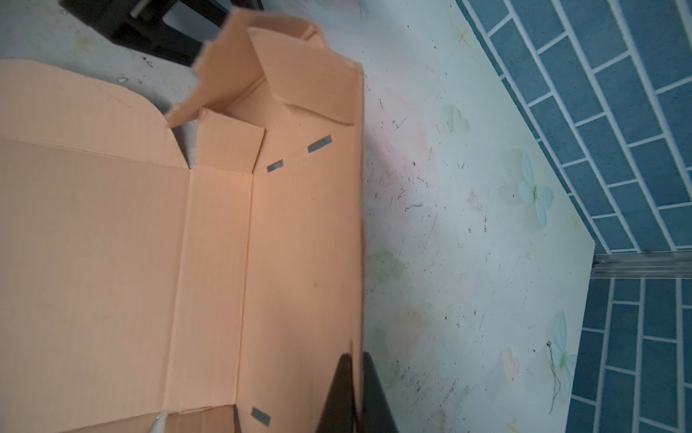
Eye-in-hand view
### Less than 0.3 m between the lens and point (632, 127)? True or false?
False.

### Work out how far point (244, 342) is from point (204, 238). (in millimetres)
65 mm.

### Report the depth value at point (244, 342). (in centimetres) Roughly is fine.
15 cm.

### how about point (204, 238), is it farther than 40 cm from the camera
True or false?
False.

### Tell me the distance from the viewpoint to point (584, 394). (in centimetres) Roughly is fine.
41 cm.

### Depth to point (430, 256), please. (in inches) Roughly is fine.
10 in.

